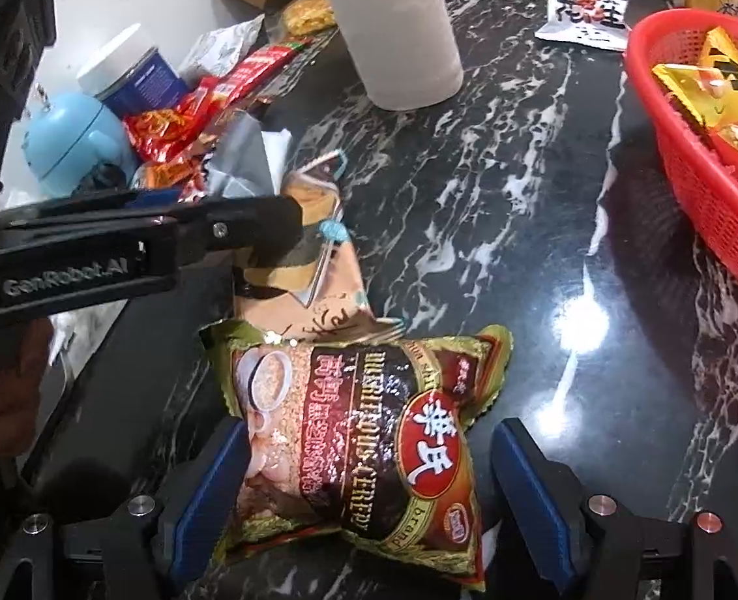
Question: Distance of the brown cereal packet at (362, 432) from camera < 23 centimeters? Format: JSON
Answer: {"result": true}

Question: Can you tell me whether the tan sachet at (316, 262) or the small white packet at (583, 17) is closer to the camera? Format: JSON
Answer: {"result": "tan sachet"}

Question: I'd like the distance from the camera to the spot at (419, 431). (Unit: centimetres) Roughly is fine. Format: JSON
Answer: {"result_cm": 9}

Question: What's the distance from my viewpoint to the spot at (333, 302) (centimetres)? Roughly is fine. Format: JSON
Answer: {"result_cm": 14}

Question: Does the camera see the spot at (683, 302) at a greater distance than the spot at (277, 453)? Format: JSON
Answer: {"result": true}

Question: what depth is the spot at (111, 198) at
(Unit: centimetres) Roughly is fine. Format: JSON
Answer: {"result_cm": 15}

